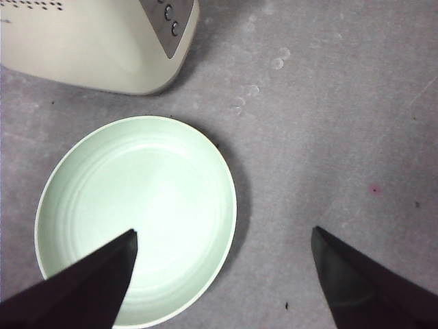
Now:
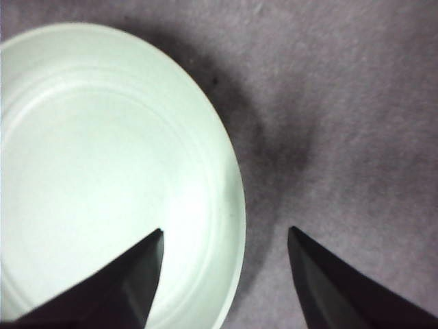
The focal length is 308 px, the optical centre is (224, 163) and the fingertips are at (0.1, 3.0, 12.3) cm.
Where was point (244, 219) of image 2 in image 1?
[236, 206]
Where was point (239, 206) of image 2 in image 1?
[233, 200]
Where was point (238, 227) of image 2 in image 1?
[231, 214]
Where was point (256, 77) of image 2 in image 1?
[238, 143]
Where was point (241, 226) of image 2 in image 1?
[234, 213]
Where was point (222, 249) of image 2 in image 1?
[223, 227]
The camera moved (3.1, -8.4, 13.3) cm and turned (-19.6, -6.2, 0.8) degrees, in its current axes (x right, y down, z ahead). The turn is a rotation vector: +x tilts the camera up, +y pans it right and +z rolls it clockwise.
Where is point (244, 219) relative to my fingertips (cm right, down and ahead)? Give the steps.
In image 1: (236, 206)
Lens distortion: small
Corrected for the turn = (236, 206) rotated by (19.6, 6.2, -0.8) degrees = (270, 99)
Disparity in y = 99 - 219 = -120 px
Pixels from centre = 99 - 163 = -64 px
Depth = (focal length * move down - pixels from centre * move ahead) / disparity = (308 * (-8.4) - (-64) * 13.3) / (-120) = (-2587.2 - (-851.2)) / (-120) = -1736 / (-120) = 14.5 cm
Right of the camera = (x - centre x) * depth / focal length = (244 - 224) * 14.5 / 308 = 0.9 cm
Down from the camera = (y - centre y) * depth / focal length = (219 - 163) * 14.5 / 308 = 2.6 cm
Offset = (right, down, depth) - fingertips = (0.9, 2.6, 14.5) - (0.1, 3.0, 12.3) = (0.8, -0.4, 2.2) cm
Is that point where the fingertips would close? no
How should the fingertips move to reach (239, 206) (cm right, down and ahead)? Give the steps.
In image 1: (233, 200)
Lens distortion: small
Corrected for the turn = (233, 200) rotated by (19.6, 6.2, -0.8) degrees = (267, 93)
Disparity in y = 93 - 206 = -113 px
Pixels from centre = 93 - 163 = -70 px
Depth = (focal length * move down - pixels from centre * move ahead) / disparity = (308 * (-8.4) - (-70) * 13.3) / (-113) = (-2587.2 - (-931)) / (-113) = -1656.2 / (-113) = 14.7 cm
Right of the camera = (x - centre x) * depth / focal length = (239 - 224) * 14.7 / 308 = 0.7 cm
Down from the camera = (y - centre y) * depth / focal length = (206 - 163) * 14.7 / 308 = 2.1 cm
Offset = (right, down, depth) - fingertips = (0.7, 2.1, 14.7) - (0.1, 3.0, 12.3) = (0.6, -0.9, 2.4) cm
Is that point where the fingertips would close? no
